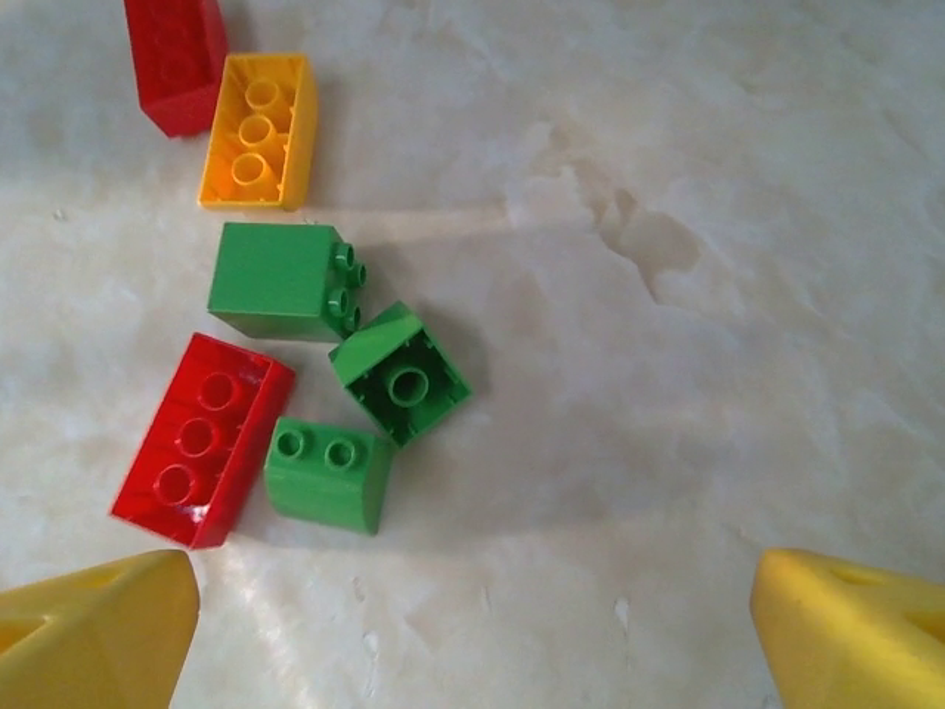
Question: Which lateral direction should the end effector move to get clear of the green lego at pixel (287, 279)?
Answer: right

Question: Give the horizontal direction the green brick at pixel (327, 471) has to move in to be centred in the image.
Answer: right

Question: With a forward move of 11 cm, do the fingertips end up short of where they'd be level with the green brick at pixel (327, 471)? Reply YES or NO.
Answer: NO.

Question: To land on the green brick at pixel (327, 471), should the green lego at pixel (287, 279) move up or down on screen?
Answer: down

